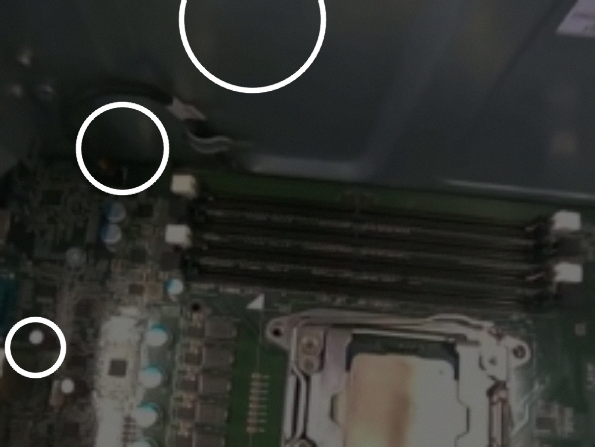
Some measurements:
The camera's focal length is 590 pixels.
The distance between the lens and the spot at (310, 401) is 21.2 centimetres.
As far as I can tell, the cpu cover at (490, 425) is 21.3 centimetres from the camera.
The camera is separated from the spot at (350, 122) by 20.8 centimetres.
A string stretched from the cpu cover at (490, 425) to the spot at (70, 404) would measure 15.6 centimetres.
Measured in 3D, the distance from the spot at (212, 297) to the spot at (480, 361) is 10.5 centimetres.
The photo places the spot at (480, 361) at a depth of 22.1 centimetres.
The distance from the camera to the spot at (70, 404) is 21.0 centimetres.
